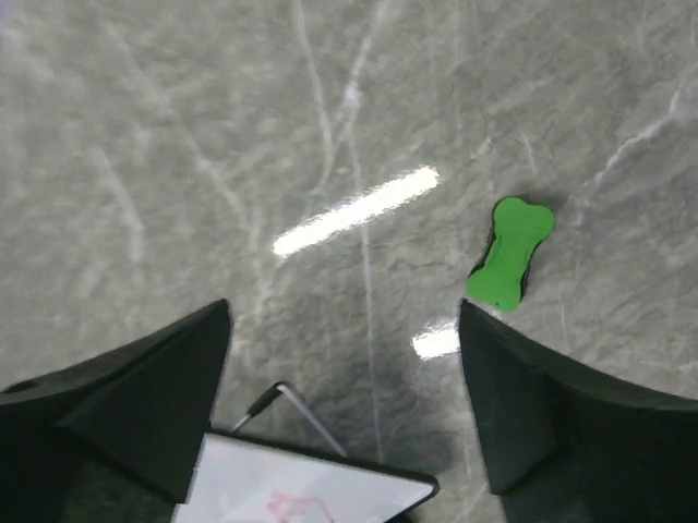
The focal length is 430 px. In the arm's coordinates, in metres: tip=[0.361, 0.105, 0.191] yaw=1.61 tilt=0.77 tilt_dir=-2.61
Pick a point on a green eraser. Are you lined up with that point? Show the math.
Green eraser: at (521, 223)
Going straight down, the gripper lands at: (458, 237)
Error right in the picture: about 0.044 m
Error up in the picture: about 0.014 m
Picture right, in the arm's axes = (cos(yaw), sin(yaw)) = (cos(1.61), sin(1.61)) = (-0.039, 0.999)
Picture up, in the arm's axes = (-sin(yaw), cos(yaw)) = (-0.999, -0.039)
Move = error right * picture right + error up * picture up = 0.044 * (-0.039, 0.999) + 0.014 * (-0.999, -0.039) = (-0.016, 0.043) m
Goal = tip + move = (0.361, 0.105) + (-0.016, 0.043) = (0.345, 0.148) m
Length of the move = sqrt((-0.016)^2 + 0.043^2) = 0.046 m
Lined up (within 0.02 m)? 0.046 >= 0.02, so no
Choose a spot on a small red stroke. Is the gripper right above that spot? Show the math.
Small red stroke: at (285, 507)
Going straight down, the gripper lands at: (458, 237)
Error right in the picture: about -0.097 m
Error up in the picture: about -0.194 m
Picture right, in the arm's axes = (cos(yaw), sin(yaw)) = (cos(1.61), sin(1.61)) = (-0.039, 0.999)
Picture up, in the arm's axes = (-sin(yaw), cos(yaw)) = (-0.999, -0.039)
Move = error right * picture right + error up * picture up = -0.097 * (-0.039, 0.999) + (-0.194) * (-0.999, -0.039) = (0.198, -0.089) m
Goal = tip + move = (0.361, 0.105) + (0.198, -0.089) = (0.559, 0.016) m
Length of the move = sqrt(0.198^2 + (-0.089)^2) = 0.217 m
Lined up (within 0.02 m)? 0.217 >= 0.02, so no
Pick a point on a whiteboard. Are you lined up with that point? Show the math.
Whiteboard: at (245, 482)
Going straight down, the gripper lands at: (458, 237)
Error right in the picture: about -0.104 m
Error up in the picture: about -0.151 m
Picture right, in the arm's axes = (cos(yaw), sin(yaw)) = (cos(1.61), sin(1.61)) = (-0.039, 0.999)
Picture up, in the arm's axes = (-sin(yaw), cos(yaw)) = (-0.999, -0.039)
Move = error right * picture right + error up * picture up = -0.104 * (-0.039, 0.999) + (-0.151) * (-0.999, -0.039) = (0.155, -0.098) m
Goal = tip + move = (0.361, 0.105) + (0.155, -0.098) = (0.516, 0.007) m
Length of the move = sqrt(0.155^2 + (-0.098)^2) = 0.183 m
Lined up (within 0.02 m)? 0.183 >= 0.02, so no
